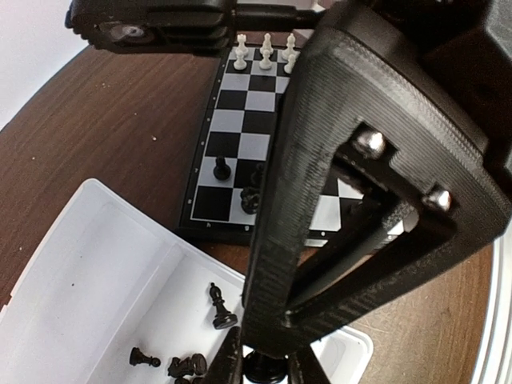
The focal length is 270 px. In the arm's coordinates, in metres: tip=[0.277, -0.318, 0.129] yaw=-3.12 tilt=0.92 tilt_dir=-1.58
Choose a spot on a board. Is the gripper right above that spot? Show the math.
Board: pixel (238, 123)
Going straight down, the gripper lands at: (266, 340)
Gap right in the image ≈ -0.025 m
Gap up in the image ≈ 0.199 m
Image right, in the arm's axes = (cos(yaw), sin(yaw)) = (cos(-3.12), sin(-3.12)) = (-1.000, -0.022)
Image up, in the arm's axes = (-sin(yaw), cos(yaw)) = (0.022, -1.000)
Move = gap right · image right + gap up · image up = -0.025 · (-1.000, -0.022) + 0.199 · (0.022, -1.000) = (0.029, -0.198) m
New position = tip + move = (0.277, -0.318) + (0.029, -0.198) = (0.306, -0.516) m
Distance to move = √(0.029² + (-0.198)²) = 0.200 m
Lined up (within 0.02 m)? 0.200 ≥ 0.02, so no
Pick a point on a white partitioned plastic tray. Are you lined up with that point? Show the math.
White partitioned plastic tray: pixel (110, 284)
Going straight down, the gripper lands at: (266, 340)
Gap right in the image ≈ -0.132 m
Gap up in the image ≈ 0.034 m
Image right, in the arm's axes = (cos(yaw), sin(yaw)) = (cos(-3.12), sin(-3.12)) = (-1.000, -0.022)
Image up, in the arm's axes = (-sin(yaw), cos(yaw)) = (0.022, -1.000)
Move = gap right · image right + gap up · image up = -0.132 · (-1.000, -0.022) + 0.034 · (0.022, -1.000) = (0.133, -0.031) m
New position = tip + move = (0.277, -0.318) + (0.133, -0.031) = (0.410, -0.349) m
Distance to move = √(0.133² + (-0.031)²) = 0.137 m
Lined up (within 0.02 m)? 0.137 ≥ 0.02, so no
